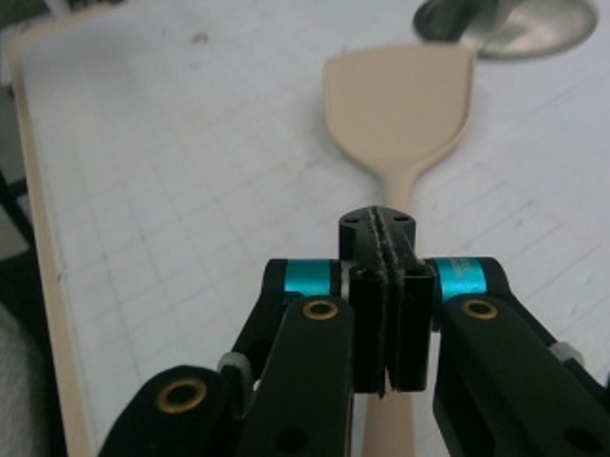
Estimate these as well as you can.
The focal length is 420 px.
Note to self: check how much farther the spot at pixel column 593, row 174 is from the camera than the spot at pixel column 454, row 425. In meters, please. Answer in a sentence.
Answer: That's about 0.155 m.
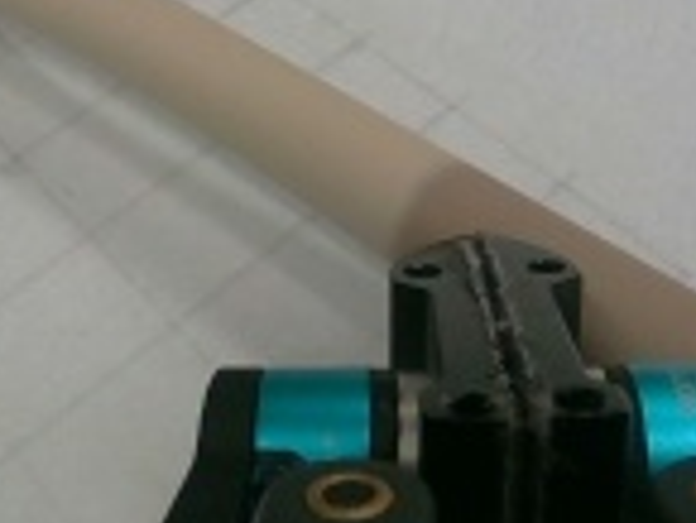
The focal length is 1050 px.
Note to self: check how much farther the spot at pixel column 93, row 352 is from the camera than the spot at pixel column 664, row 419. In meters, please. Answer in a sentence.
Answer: That's about 0.051 m.
